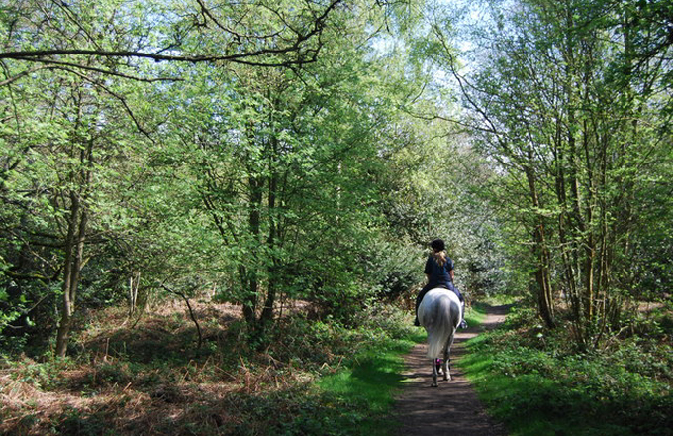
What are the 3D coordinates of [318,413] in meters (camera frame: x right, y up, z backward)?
(-0.25, -2.69, -6.09)

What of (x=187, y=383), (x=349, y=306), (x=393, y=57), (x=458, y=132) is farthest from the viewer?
(x=393, y=57)

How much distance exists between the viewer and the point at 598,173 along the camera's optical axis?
909 cm

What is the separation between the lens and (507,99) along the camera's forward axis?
10.2m

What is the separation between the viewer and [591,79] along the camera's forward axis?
346 inches

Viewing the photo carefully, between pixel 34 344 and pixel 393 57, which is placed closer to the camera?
pixel 34 344

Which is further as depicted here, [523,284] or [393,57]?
[393,57]

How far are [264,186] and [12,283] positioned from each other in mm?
5977

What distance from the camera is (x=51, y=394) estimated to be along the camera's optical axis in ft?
24.2

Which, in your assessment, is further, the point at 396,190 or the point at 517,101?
the point at 396,190

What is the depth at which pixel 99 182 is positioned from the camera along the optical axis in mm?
8086

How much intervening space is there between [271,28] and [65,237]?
646 centimetres

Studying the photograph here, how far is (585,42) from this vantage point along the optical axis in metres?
8.99

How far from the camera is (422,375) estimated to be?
9648mm

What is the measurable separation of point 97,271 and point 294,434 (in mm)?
10441

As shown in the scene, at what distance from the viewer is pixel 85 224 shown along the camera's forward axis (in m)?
9.59

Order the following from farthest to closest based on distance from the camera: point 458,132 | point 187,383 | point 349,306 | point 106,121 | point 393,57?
point 393,57, point 349,306, point 458,132, point 106,121, point 187,383

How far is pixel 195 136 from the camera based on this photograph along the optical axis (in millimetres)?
9648

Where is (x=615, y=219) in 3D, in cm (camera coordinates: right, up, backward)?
(561, -3, -892)

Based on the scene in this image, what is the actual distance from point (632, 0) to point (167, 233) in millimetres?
8612

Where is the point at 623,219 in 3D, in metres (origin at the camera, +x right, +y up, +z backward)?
(6.07, -0.03, -9.39)

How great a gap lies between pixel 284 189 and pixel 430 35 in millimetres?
6370

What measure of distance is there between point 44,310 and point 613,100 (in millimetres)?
15352
